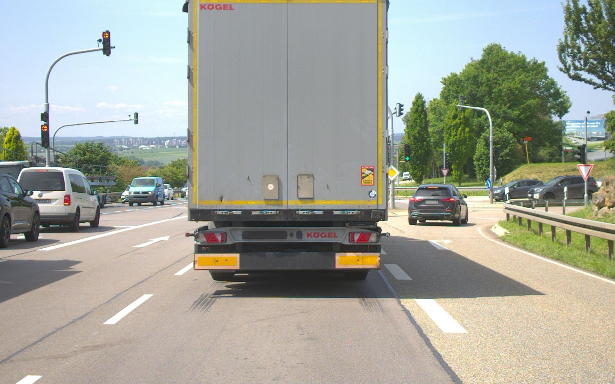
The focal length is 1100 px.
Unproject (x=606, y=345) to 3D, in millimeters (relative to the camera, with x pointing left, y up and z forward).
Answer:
(-2872, -1487, 10464)

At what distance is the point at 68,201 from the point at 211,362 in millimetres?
22481

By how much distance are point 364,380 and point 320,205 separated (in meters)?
5.45

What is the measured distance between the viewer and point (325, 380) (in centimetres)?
845

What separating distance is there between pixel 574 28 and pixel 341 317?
772 inches

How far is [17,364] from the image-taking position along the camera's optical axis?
8.98 meters

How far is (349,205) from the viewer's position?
13.7m

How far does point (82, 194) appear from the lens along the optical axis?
31.1 metres

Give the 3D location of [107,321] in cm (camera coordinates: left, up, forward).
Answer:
(214, -143, 1186)

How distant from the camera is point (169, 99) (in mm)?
13532

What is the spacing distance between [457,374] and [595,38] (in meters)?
23.7

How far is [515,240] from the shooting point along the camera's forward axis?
28.5m

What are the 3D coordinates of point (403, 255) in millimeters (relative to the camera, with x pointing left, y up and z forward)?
(-2039, -1385, 22754)

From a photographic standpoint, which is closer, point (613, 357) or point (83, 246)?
point (613, 357)

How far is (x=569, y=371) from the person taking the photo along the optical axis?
8.93 meters

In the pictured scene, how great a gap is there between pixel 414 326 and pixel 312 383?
11.5ft

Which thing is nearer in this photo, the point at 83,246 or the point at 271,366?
the point at 271,366

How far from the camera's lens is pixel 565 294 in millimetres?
15213

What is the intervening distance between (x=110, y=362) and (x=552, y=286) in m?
8.94

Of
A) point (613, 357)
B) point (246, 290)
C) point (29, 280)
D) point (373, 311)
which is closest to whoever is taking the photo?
point (613, 357)

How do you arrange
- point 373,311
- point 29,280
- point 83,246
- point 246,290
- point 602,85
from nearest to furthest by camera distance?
point 373,311
point 246,290
point 29,280
point 83,246
point 602,85

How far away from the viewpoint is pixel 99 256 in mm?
21463

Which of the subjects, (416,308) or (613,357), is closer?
(613,357)
